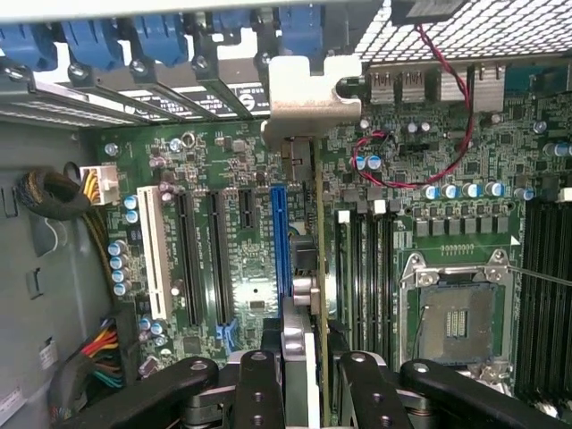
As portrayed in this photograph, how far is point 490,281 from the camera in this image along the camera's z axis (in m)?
0.233

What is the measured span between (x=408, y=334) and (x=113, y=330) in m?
0.194

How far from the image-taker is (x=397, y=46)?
0.508 feet

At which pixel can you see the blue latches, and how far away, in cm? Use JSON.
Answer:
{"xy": [171, 35], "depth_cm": 9.9}

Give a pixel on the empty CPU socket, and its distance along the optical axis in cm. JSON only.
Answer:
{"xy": [457, 321], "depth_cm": 23.9}

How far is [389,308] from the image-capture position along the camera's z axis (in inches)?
9.27

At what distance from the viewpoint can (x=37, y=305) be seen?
178 mm

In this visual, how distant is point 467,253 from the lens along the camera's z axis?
23.1cm

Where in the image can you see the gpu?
(308,259)

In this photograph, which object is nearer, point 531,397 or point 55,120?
point 55,120

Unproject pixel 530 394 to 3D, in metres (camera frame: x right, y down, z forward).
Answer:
(0.170, 0.122, 0.241)

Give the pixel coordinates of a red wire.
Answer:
(462,153)

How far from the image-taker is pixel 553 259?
0.755 ft

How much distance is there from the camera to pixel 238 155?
0.224m

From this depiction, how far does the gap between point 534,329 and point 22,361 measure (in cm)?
30.5

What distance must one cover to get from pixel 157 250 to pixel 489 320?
22.5 centimetres

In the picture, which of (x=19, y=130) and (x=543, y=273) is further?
(x=543, y=273)

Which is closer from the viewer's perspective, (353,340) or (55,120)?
(55,120)

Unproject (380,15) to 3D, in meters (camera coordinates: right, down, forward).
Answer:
(0.032, -0.069, 0.119)

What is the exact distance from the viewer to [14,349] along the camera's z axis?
16.3 centimetres

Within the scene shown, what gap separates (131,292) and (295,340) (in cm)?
16.0
